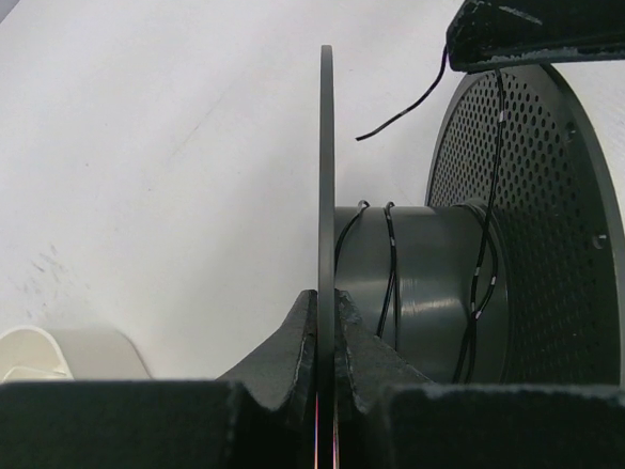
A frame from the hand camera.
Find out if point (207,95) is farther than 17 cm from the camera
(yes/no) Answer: yes
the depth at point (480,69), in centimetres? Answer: approximately 13.9 cm
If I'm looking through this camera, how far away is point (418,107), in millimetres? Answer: approximately 344 mm
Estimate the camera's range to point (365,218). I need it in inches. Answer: approximately 7.9 in
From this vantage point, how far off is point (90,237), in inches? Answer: approximately 15.6 in
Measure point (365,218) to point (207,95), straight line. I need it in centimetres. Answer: approximately 24.8 cm
